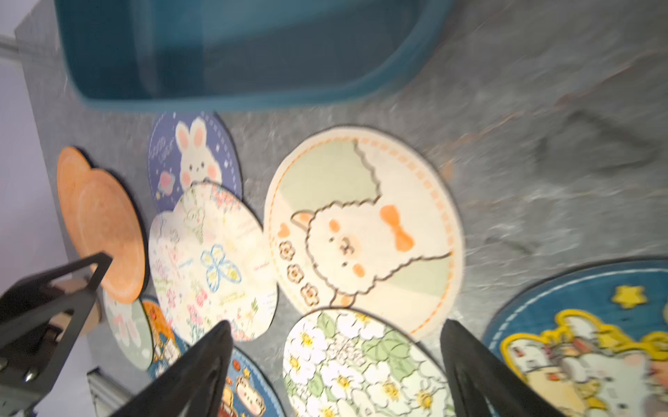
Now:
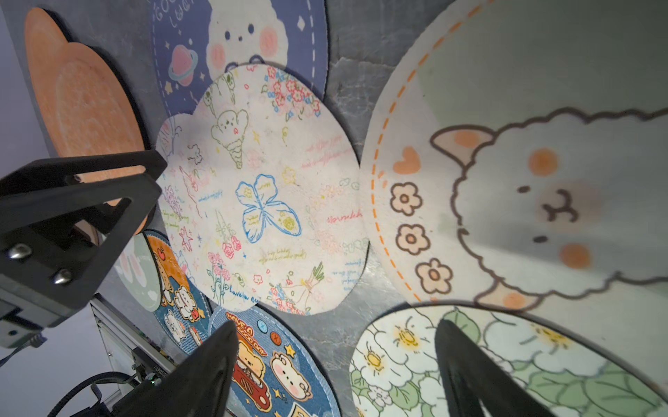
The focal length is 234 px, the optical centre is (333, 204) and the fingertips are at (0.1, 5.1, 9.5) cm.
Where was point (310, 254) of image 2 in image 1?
[248, 293]
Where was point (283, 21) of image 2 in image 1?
[217, 162]
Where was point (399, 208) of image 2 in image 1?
[285, 256]
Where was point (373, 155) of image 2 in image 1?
[268, 228]
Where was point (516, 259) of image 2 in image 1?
[339, 276]
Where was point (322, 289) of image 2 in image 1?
[258, 317]
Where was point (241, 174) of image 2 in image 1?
[203, 247]
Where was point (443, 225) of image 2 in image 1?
[306, 263]
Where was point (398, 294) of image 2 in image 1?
[297, 310]
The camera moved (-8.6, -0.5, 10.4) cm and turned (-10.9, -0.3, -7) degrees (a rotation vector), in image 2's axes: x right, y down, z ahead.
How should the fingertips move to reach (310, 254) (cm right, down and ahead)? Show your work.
Match in image 1: (248, 293)
Lens distortion: small
With the camera's turn undone = (248, 293) rotated by (10.9, 0.3, 7) degrees = (246, 235)
Parallax in x = 246 - 310 = -64 px
Pixels from centre = 246 - 333 = -87 px
Depth = (focal length * move right - pixels from centre * move ahead) / parallax = (234 * (-8.6) - (-87) * 10.4) / (-64) = (-2012.4 - (-904.8)) / (-64) = -1107.6 / (-64) = 17.3 cm
Right of the camera ~ -1.7 cm
Down from the camera ~ 3.4 cm
From the fingertips = (right, down, depth) - fingertips = (-1.7, 3.4, 17.3) - (0.1, 5.1, 9.5) = (-1.8, -1.7, 7.8) cm
Between the fingers? no
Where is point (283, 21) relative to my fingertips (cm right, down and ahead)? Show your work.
Match in image 1: (217, 162)
Lens distortion: small, but non-square pixels can throw off triangulation
Depth by eye ~ 13.6 cm
Right of the camera ~ -2.9 cm
Down from the camera ~ -9.9 cm
From the fingertips = (right, down, depth) - fingertips = (-2.9, -9.9, 13.6) - (0.1, 5.1, 9.5) = (-3.0, -15.0, 4.1) cm
Between the fingers? no
